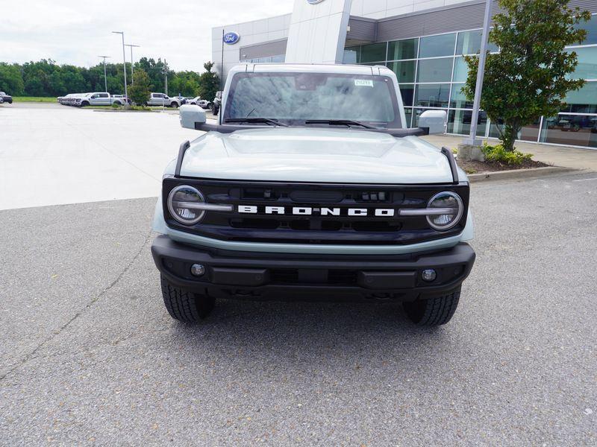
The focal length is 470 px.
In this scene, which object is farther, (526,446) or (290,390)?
(290,390)

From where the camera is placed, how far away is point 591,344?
3215 mm

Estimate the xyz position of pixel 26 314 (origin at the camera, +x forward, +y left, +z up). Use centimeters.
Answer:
(345, 200, -67)

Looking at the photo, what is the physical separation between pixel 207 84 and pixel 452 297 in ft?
154

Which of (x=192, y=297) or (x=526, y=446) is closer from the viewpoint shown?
(x=526, y=446)

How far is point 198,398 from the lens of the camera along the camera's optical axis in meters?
2.52

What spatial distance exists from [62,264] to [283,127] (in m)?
2.57

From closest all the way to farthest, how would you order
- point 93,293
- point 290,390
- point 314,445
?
point 314,445
point 290,390
point 93,293

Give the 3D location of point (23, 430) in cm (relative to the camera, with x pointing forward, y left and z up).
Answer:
(222, 131, -99)

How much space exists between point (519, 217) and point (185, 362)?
222 inches

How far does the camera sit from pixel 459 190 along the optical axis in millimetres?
2658

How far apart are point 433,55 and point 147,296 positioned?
67.2 ft

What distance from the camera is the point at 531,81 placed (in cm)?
1089

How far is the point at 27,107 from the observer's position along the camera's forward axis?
45875 mm

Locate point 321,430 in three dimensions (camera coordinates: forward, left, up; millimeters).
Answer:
(2289, -111, -1015)

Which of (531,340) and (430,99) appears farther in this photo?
(430,99)

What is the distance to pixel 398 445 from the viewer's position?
219cm

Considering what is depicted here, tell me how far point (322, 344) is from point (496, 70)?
10.4 metres

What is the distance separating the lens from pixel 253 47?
117 feet

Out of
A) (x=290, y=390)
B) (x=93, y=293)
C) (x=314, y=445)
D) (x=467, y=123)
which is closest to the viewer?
(x=314, y=445)

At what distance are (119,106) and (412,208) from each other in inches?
2081

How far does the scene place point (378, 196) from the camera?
2578mm

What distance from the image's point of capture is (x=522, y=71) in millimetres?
10844
